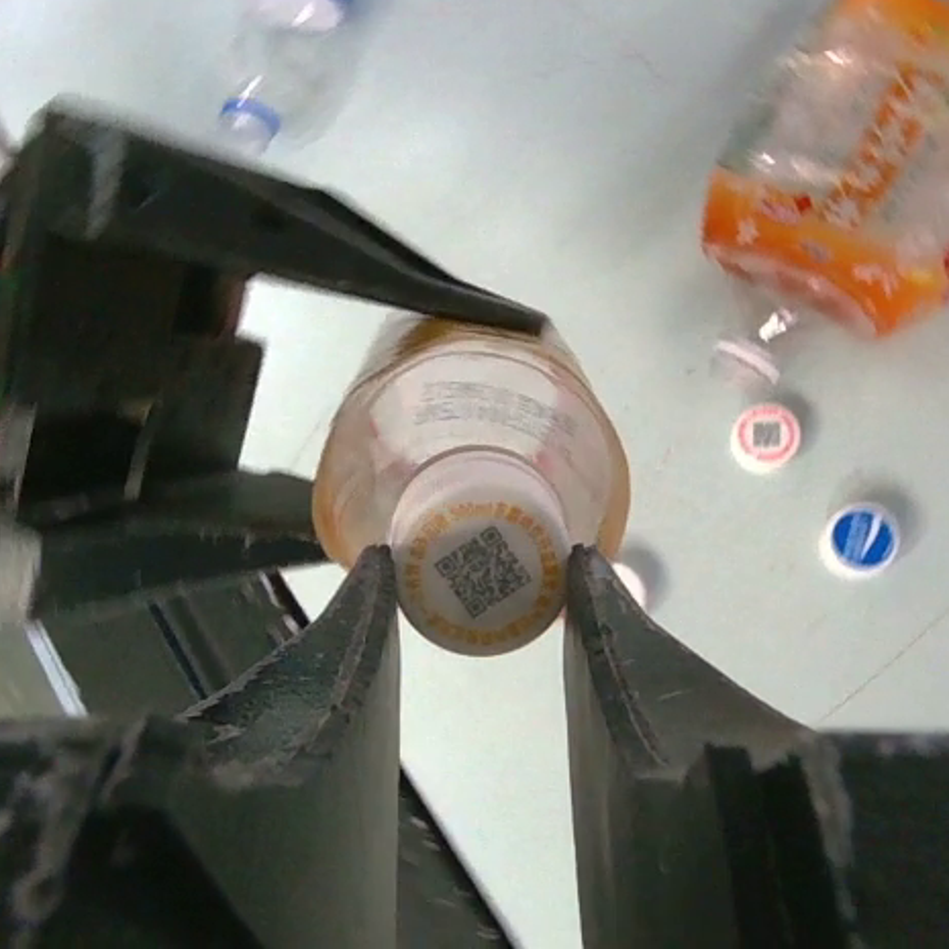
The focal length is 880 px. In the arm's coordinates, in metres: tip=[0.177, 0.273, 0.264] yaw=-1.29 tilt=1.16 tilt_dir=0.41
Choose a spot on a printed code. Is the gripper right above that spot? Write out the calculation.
Printed code: at (480, 570)
Where the gripper would land: (486, 565)
Gap right in the image: about 0.003 m
Gap up in the image: about -0.002 m
Image right, in the arm's axes = (cos(yaw), sin(yaw)) = (cos(-1.29), sin(-1.29)) = (0.277, -0.961)
Image up, in the arm's axes = (-sin(yaw), cos(yaw)) = (0.961, 0.277)
Move = gap right * image right + gap up * image up = 0.003 * (0.277, -0.961) + (-0.002) * (0.961, 0.277) = (-0.001, -0.003) m
New position = tip + move = (0.177, 0.273) + (-0.001, -0.003) = (0.176, 0.270) m
Distance to move = sqrt((-0.001)^2 + (-0.003)^2) = 0.003 m
Lined up (within 0.02 m)? 0.003 < 0.02, so yes
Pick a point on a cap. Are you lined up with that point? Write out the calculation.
Cap: at (860, 541)
Where the gripper would land: (486, 565)
Gap right in the image: about 0.087 m
Gap up in the image: about 0.037 m
Image right, in the arm's axes = (cos(yaw), sin(yaw)) = (cos(-1.29), sin(-1.29)) = (0.277, -0.961)
Image up, in the arm's axes = (-sin(yaw), cos(yaw)) = (0.961, 0.277)
Move = gap right * image right + gap up * image up = 0.087 * (0.277, -0.961) + 0.037 * (0.961, 0.277) = (0.060, -0.073) m
New position = tip + move = (0.177, 0.273) + (0.060, -0.073) = (0.237, 0.200) m
Distance to move = sqrt(0.060^2 + (-0.073)^2) = 0.094 m
Lined up (within 0.02 m)? 0.094 >= 0.02, so no
